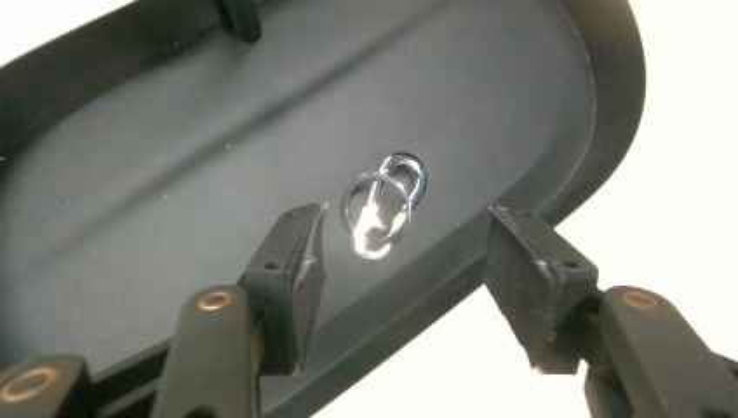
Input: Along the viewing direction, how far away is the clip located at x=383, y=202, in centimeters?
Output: Roughly 16.4 centimeters.
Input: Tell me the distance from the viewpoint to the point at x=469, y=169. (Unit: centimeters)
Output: It's about 17.3 centimeters away.
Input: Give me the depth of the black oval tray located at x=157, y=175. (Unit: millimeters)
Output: That's 153 millimeters.
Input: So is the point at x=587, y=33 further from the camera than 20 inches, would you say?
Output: No
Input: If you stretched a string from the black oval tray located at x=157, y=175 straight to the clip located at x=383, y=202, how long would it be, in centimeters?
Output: I get 9.4 centimeters.
